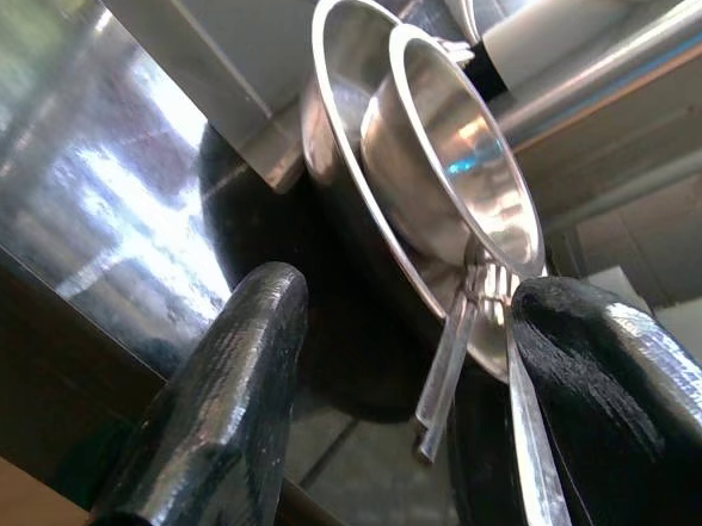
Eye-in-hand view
[request] Can you measure the surface at <583, 385> to the surface at <608, 76>, in millimeters?
[reply] about 319 mm
[request] Can you measure the surface at <574, 477> to the surface at <564, 97>, in millimeters?
[reply] about 325 mm
[request] Can you measure the surface at <654, 180> to the surface at <559, 369>, in millimeters?
[reply] about 330 mm
[request] Depth reading at the surface at <564, 97>, in millimeters?
[reply] about 339 mm
